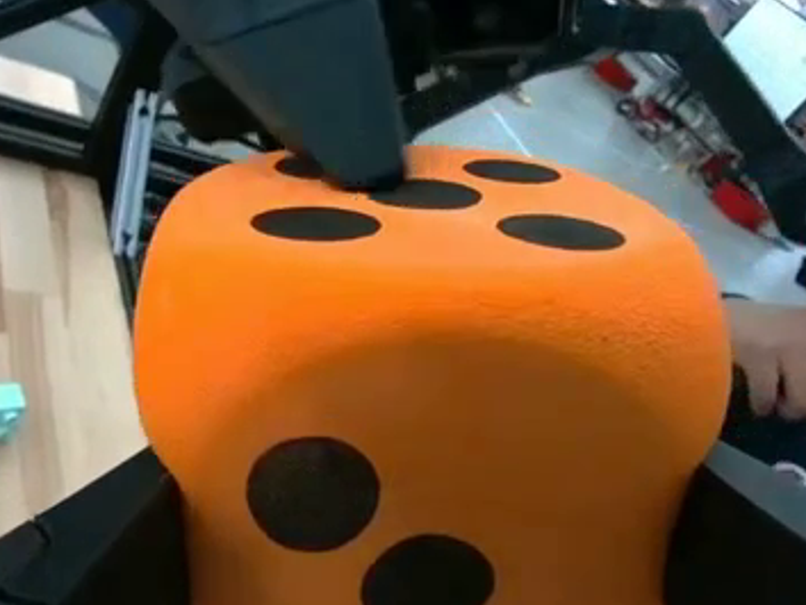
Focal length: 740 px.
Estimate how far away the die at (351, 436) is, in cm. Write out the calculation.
Physical span ≈ 6.6 cm
Opposite edges: (146, 436), (716, 436)
Span in pixels = 716 − 146 = 570 px
Distance = focal length × physical span / span in pixels = 740 × 6.6 / 570 = 8.6 cm
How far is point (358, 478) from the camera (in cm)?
8.2
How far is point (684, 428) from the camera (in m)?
0.082
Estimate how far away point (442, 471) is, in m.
0.082
